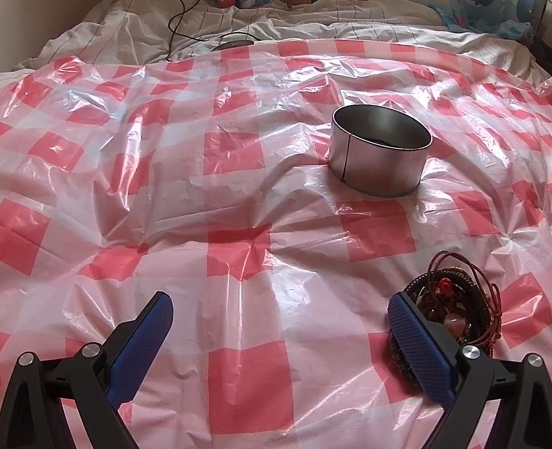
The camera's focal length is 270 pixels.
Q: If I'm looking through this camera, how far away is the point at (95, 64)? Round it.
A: 39cm
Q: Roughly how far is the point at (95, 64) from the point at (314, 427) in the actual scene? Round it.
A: 66cm
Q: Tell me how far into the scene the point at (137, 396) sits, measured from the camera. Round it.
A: 13cm
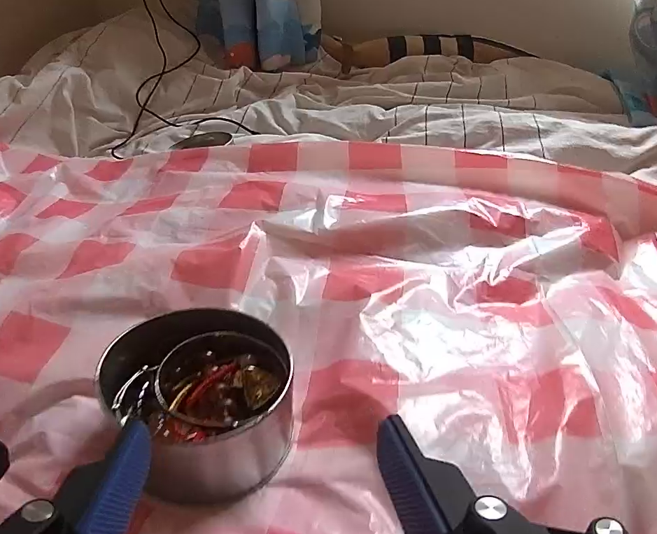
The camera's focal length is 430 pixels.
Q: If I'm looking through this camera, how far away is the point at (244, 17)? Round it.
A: 70cm
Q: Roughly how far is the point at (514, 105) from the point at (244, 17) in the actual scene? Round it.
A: 50cm
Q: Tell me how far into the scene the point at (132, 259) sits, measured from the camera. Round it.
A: 32cm
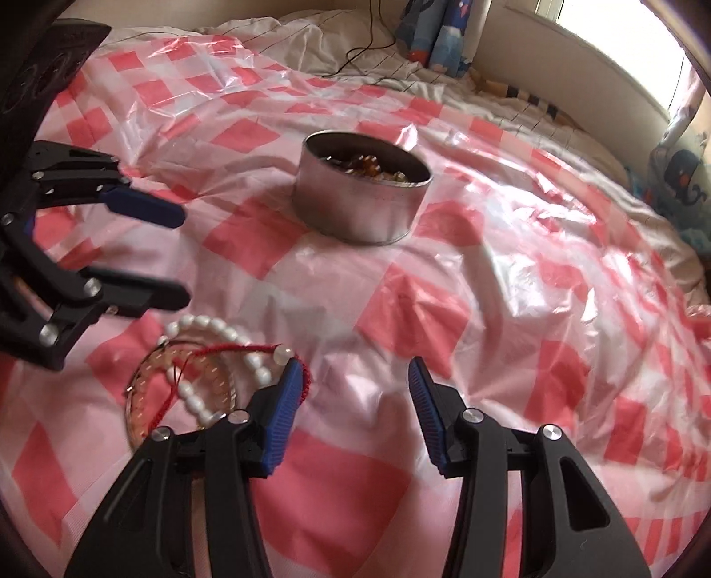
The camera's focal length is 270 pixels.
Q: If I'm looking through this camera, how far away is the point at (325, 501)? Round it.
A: 8cm
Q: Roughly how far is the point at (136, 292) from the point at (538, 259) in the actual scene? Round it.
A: 27cm
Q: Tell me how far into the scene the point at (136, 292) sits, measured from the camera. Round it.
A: 9cm
